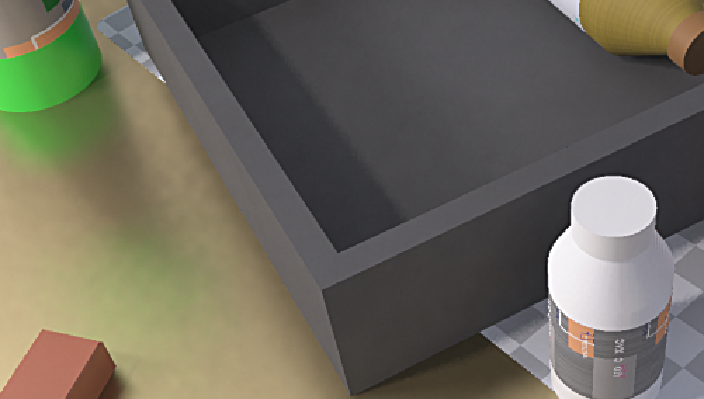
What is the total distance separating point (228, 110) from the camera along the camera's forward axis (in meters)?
0.490

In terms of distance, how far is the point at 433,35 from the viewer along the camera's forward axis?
62.3 centimetres

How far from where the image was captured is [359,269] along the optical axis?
1.347 feet

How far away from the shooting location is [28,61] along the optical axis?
0.611 meters

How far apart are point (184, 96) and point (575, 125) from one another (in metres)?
0.208

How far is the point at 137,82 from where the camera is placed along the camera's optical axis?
640mm

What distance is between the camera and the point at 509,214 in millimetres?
428

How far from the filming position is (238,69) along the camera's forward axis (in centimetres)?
62.8

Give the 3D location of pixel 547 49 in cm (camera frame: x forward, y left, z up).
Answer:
(59.8, -11.2, 8.6)

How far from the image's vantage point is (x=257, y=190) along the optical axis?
453 millimetres

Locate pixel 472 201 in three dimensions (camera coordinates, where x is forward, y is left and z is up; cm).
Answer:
(42.6, -4.9, -0.1)

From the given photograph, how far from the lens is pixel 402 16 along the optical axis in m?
0.641

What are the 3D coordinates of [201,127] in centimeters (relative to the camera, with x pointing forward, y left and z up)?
(55.3, 7.8, 3.8)
